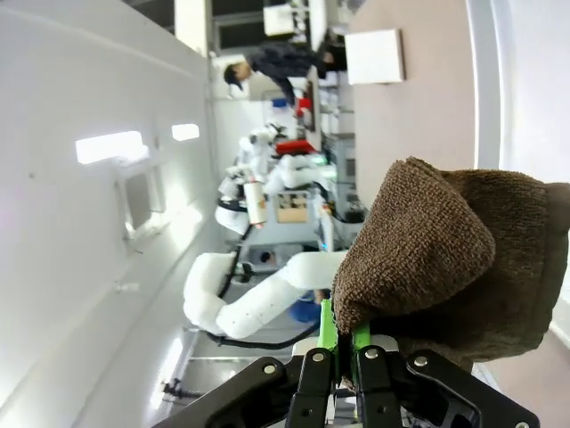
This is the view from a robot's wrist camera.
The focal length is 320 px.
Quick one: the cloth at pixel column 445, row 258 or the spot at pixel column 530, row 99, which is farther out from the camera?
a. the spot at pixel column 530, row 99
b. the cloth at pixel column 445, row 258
a
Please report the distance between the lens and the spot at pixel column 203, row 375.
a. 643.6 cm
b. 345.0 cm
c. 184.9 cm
b
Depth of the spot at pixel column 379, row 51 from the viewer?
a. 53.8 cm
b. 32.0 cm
a
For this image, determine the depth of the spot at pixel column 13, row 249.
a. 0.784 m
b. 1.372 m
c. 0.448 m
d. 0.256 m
b
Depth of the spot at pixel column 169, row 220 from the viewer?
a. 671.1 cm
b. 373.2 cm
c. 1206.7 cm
b
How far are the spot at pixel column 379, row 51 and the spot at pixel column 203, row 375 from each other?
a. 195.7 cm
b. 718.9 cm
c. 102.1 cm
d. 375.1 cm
d
